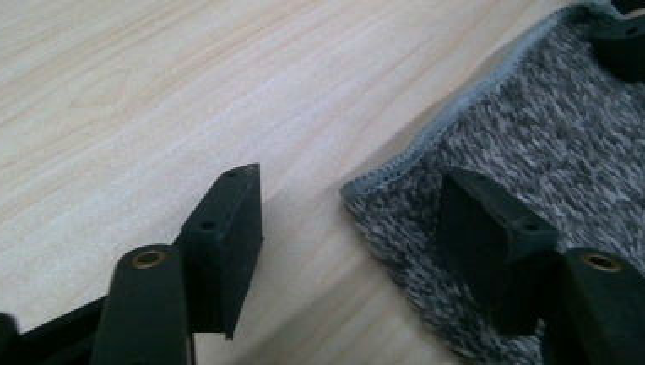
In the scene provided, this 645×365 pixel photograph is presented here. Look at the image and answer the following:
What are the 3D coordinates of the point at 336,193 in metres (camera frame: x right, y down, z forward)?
(0.005, 0.003, 0.116)

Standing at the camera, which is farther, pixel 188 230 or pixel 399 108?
pixel 399 108

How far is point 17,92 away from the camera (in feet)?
0.391

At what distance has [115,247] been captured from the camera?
10.6 centimetres

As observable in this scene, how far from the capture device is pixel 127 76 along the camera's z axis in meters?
0.124

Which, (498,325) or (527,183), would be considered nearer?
(498,325)

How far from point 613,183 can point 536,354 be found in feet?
0.224

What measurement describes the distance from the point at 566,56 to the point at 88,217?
17.1cm

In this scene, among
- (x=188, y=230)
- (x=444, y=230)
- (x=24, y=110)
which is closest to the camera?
(x=188, y=230)

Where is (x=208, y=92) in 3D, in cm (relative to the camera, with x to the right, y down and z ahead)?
(-3.9, -3.1, 12.5)

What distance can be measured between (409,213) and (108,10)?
0.129 m

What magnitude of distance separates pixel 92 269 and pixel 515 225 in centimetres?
10.8

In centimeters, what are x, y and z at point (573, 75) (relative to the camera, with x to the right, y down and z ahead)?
(9.1, -3.9, 13.2)

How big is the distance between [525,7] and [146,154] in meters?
0.157

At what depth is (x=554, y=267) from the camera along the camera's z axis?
67 millimetres

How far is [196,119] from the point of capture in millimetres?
121

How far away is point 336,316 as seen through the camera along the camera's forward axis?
0.104 m

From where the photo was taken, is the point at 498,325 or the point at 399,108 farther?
the point at 399,108

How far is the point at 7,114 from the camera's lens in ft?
0.382

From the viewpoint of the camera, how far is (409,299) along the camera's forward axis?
0.351 ft

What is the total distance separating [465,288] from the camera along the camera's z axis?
93 millimetres

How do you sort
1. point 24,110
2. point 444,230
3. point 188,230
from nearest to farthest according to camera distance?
point 188,230, point 444,230, point 24,110

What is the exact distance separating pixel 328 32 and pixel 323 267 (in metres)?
0.086
